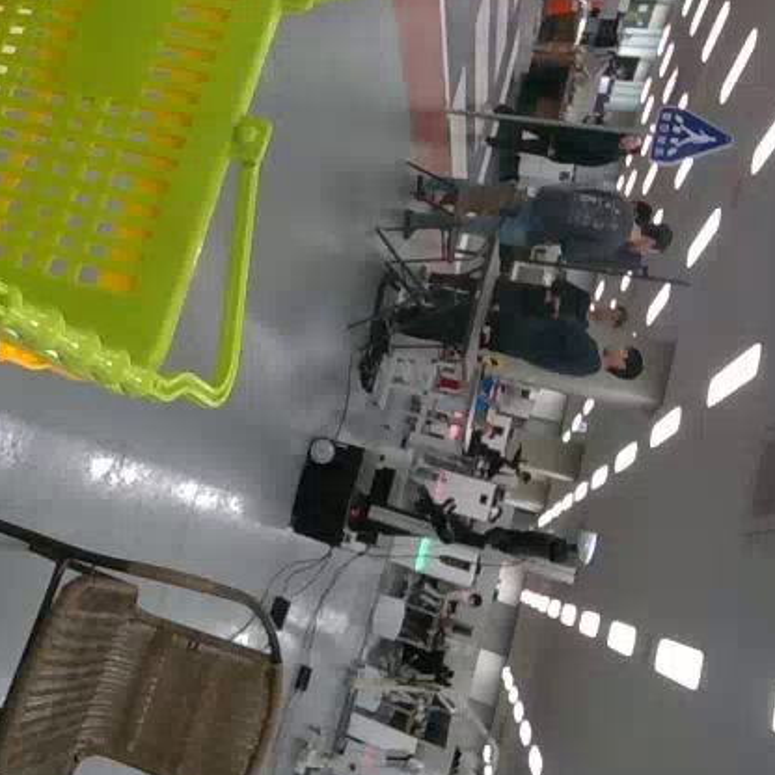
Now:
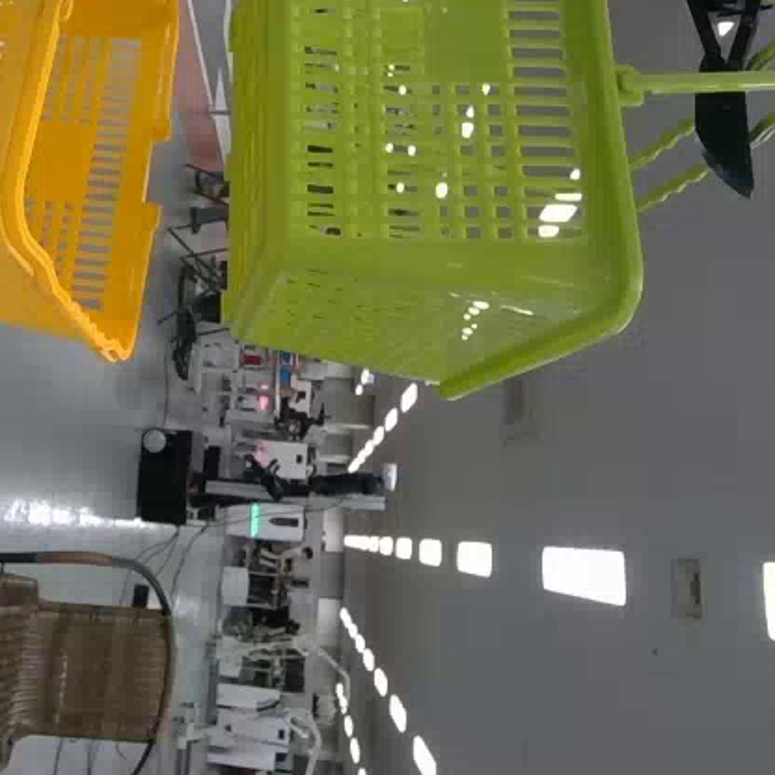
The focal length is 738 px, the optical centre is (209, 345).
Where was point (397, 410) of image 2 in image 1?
[609, 468]
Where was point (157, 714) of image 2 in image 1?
[244, 772]
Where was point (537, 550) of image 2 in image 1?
[769, 683]
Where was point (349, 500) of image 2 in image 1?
[531, 563]
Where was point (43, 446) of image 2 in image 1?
[195, 435]
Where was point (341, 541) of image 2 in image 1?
[517, 595]
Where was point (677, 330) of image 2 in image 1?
out of view
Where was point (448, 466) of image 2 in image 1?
[662, 545]
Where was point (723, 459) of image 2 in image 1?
out of view
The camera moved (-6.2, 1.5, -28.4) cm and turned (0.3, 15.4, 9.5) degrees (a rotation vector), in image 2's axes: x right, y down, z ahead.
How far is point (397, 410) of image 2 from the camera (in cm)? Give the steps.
Same point in image 1: (609, 468)
Lens distortion: small
With the camera's turn undone = (609, 468) rotated by (-0.3, -15.4, -9.5) degrees = (394, 414)
Parallax in y = 414 - 410 = 4 px, too small to triangulate
Depth by eye ≈ 657.6 cm
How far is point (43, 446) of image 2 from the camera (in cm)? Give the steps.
Same point in image 1: (195, 435)
Lens distortion: small
With the camera's turn undone = (195, 435) rotated by (-0.3, -15.4, -9.5) degrees = (8, 461)
Parallax in x = 8 - 43 = -35 px
Pixels from centre = 8 - 209 = -201 px
Depth = (focal length · move right - pixels from centre · move ahead) / parallax = (738 · (-6.2) - (-201) · (-28.4)) / (-35) = (-4575.6 - 5708.4) / (-35) = -10284 / (-35) = 293.8 cm
